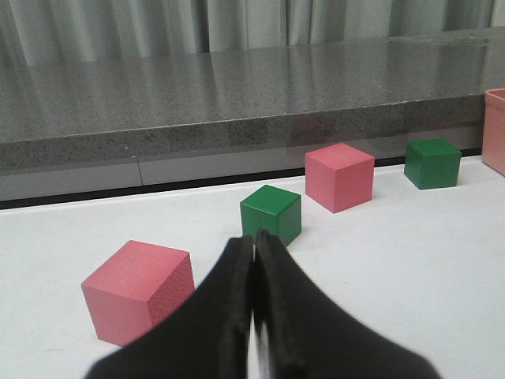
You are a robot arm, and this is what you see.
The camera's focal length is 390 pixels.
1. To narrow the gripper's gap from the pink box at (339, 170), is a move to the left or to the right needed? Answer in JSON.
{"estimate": "right"}
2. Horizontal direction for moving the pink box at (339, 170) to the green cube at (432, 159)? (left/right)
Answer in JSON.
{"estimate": "right"}
